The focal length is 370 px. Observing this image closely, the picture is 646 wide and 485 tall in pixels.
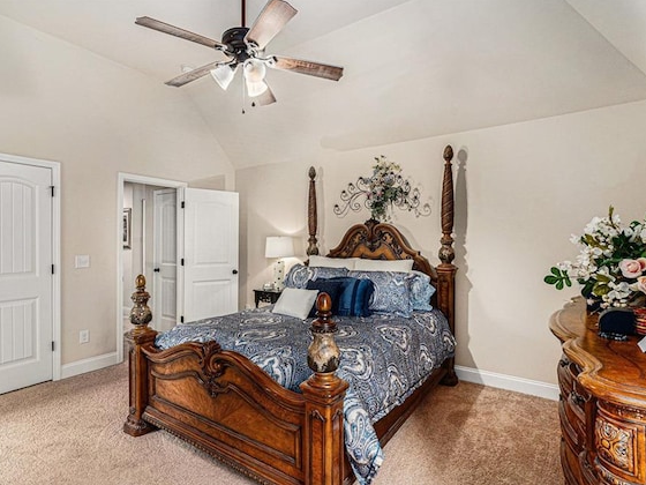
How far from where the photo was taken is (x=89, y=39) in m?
3.52

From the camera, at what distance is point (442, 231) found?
3701 mm

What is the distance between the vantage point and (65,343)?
12.2 feet

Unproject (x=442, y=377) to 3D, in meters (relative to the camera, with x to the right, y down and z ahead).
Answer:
(1.14, 1.29, 3.61)

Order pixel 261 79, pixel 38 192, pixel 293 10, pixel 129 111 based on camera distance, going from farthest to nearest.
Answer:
pixel 129 111 → pixel 38 192 → pixel 261 79 → pixel 293 10

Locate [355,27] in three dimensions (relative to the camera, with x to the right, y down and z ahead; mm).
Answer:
(264, -1745, 3021)

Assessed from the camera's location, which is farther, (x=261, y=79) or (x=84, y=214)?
(x=84, y=214)

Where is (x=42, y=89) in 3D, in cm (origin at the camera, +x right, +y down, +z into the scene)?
(-270, -147, 350)

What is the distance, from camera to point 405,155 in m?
4.09

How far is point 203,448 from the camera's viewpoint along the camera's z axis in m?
2.25

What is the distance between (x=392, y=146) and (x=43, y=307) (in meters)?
3.94

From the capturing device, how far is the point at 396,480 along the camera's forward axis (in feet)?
7.13

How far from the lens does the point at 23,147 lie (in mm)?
3415

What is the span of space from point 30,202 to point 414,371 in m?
3.75

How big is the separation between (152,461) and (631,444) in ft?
8.06

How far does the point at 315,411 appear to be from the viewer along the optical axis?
173cm

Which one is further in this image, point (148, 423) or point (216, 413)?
point (148, 423)

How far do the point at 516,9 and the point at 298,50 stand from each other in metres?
1.74

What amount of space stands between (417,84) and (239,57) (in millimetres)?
1800

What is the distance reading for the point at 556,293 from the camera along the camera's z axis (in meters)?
3.35

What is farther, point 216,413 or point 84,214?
point 84,214

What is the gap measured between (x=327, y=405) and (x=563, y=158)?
3011mm

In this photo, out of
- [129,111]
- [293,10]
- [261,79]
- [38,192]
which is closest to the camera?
[293,10]
